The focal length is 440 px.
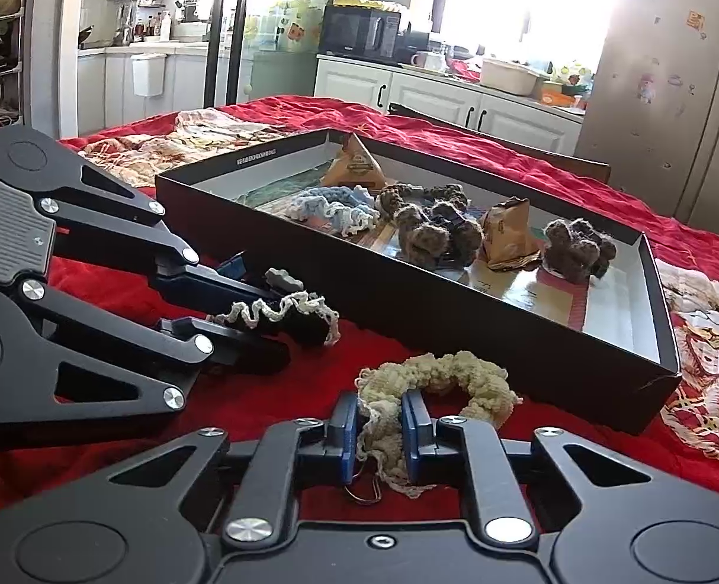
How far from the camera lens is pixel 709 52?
873 millimetres

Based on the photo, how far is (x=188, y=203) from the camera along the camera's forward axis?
0.26m

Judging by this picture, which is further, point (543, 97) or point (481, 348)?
point (543, 97)

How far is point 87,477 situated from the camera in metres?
0.06

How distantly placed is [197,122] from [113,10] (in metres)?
3.94

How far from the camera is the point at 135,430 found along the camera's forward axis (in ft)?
0.38

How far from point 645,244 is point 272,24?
7.241 ft

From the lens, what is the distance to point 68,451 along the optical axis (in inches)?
5.12

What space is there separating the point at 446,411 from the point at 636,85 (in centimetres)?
140.0

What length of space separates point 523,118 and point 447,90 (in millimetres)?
363

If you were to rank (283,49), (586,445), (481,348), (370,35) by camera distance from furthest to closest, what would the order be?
1. (283,49)
2. (370,35)
3. (481,348)
4. (586,445)

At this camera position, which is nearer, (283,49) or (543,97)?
(543,97)

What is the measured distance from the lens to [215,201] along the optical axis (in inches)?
9.52

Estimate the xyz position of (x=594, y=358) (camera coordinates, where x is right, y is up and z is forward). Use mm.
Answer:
(102, -29, 171)

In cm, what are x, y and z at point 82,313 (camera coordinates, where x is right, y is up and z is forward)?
(-8.5, -0.6, 11.5)

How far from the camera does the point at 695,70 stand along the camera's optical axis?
36.56 inches

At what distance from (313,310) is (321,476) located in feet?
0.33

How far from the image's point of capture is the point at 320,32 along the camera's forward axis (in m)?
2.15

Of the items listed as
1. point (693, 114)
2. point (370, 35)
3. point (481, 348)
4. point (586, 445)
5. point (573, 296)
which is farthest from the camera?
point (370, 35)

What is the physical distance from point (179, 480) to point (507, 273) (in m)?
0.26

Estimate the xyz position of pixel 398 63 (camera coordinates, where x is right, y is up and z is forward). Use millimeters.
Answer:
(181, 1112, 1936)

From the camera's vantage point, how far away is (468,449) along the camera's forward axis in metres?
0.08

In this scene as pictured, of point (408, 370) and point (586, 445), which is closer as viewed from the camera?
point (586, 445)
